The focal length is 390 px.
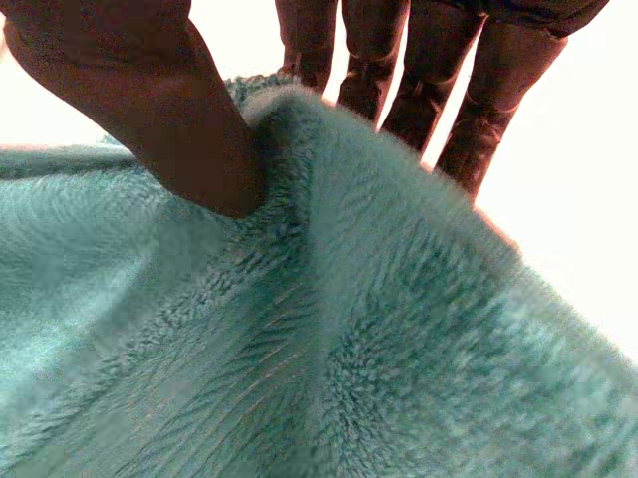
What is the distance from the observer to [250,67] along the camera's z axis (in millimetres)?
591

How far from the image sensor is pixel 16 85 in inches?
28.87

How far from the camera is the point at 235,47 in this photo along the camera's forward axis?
1.959 ft

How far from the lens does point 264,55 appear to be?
584 mm
